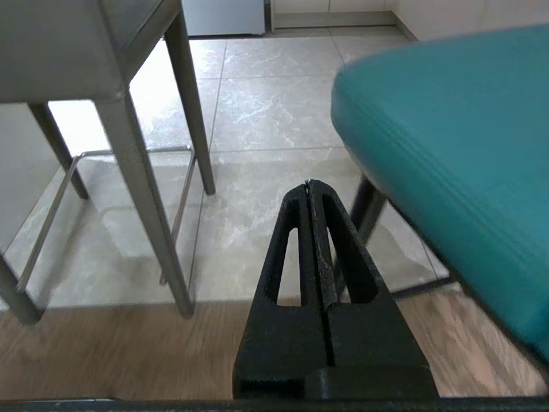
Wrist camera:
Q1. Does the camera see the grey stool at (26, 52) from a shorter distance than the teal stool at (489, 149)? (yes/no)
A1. no

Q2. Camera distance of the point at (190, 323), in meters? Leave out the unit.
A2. 0.801

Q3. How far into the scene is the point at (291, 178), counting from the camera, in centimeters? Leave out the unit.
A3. 115.3

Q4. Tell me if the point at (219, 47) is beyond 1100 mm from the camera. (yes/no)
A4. yes

